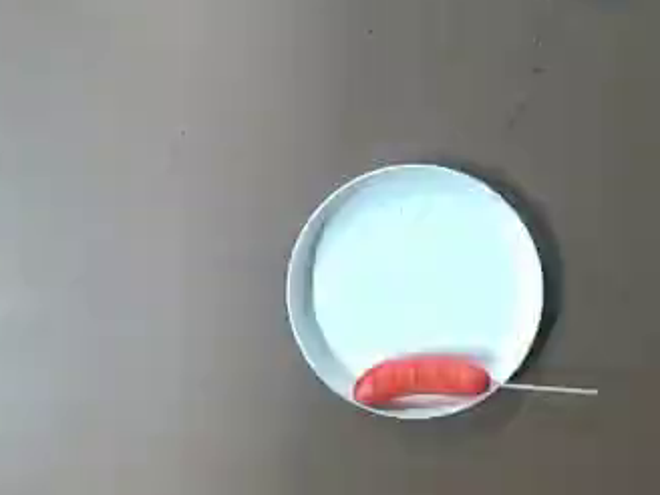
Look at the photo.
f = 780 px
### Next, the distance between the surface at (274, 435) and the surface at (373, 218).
18.3 cm

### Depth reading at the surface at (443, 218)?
56.3 cm

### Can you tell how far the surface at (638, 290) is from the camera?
55.4 cm

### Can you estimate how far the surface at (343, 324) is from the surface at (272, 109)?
16.5 cm

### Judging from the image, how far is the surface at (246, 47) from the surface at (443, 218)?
18.8 cm

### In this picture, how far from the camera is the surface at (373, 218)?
57.0 cm

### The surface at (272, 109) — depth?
57.8 cm

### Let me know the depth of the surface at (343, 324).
57.8 cm

